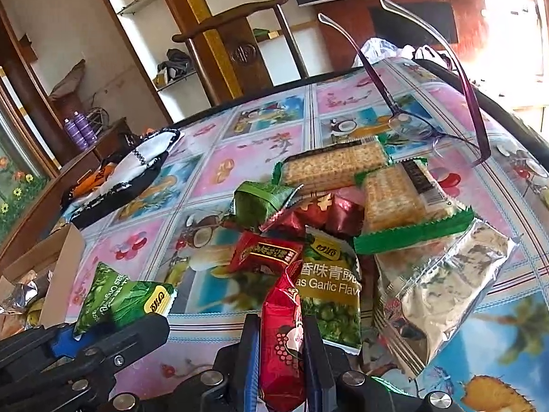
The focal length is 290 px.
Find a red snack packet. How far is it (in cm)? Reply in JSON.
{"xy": [267, 255], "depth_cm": 18.3}
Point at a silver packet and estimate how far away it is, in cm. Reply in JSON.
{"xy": [433, 284], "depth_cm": 12.3}
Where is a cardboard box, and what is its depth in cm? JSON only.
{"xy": [62, 251], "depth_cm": 27.7}
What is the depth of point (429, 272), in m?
0.13
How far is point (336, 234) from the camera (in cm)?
16.5
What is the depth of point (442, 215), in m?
0.12
